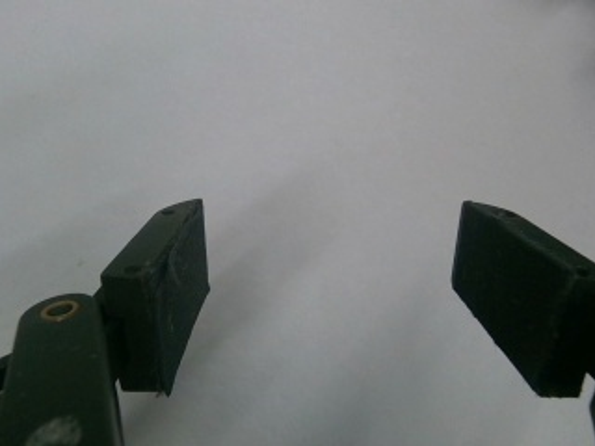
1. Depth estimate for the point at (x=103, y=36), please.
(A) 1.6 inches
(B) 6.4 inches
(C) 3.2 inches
(B)
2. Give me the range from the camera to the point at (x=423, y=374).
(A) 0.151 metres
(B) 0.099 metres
(A)
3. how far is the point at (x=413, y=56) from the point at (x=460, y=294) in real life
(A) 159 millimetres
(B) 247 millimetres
(A)
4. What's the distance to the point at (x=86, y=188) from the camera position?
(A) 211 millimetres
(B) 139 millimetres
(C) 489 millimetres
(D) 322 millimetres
(B)
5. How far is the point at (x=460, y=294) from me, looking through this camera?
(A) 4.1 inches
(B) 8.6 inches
(A)
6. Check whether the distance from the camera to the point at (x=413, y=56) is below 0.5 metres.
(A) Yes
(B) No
(A)
